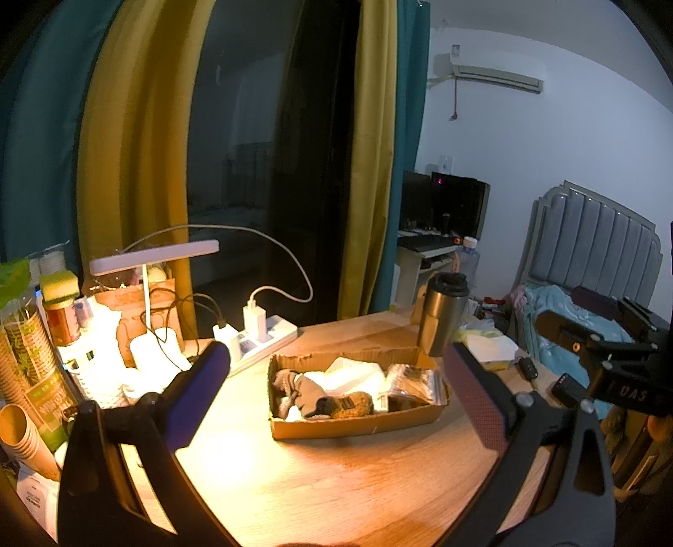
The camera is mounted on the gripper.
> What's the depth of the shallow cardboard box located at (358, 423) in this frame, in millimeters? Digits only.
292
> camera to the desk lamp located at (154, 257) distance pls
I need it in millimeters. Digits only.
206
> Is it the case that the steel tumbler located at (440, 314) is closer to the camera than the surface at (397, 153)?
Yes
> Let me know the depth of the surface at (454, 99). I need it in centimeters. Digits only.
164.4
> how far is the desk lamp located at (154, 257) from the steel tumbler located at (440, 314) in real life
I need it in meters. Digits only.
0.464
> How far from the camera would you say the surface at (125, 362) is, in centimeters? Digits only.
33.6
